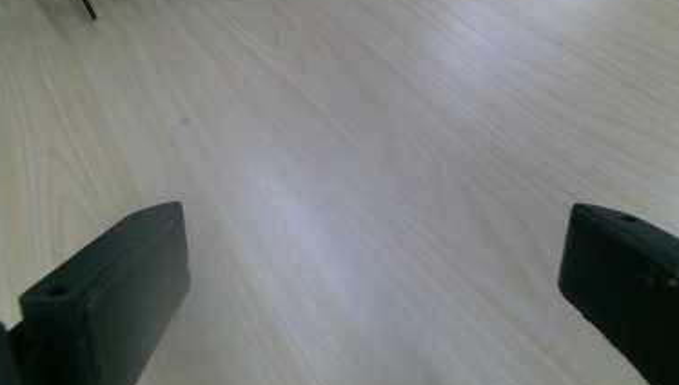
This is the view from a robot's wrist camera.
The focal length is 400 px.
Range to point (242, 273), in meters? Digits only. 0.192
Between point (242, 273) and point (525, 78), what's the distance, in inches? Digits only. 8.7
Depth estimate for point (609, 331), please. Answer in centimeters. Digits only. 8.1
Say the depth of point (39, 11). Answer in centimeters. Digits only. 34.4
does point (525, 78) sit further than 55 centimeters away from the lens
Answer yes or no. No.
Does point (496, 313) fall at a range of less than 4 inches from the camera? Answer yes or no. No.
